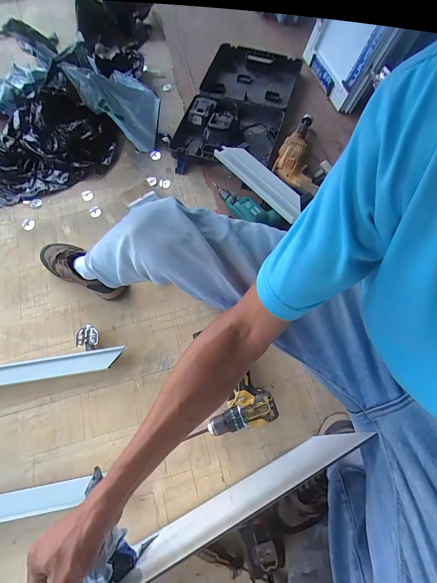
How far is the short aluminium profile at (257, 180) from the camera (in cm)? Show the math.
Edges: (222, 146), (300, 213)
Actual span ≈ 29.7 cm
Span in pixels = √((300 − 222)² + (213 − 146)²) = 103 px
Focal length ≈ 290 px
Depth = focal length × actual span ÷ span in pixels = 290 × 29.7 ÷ 103 = 83.6 cm
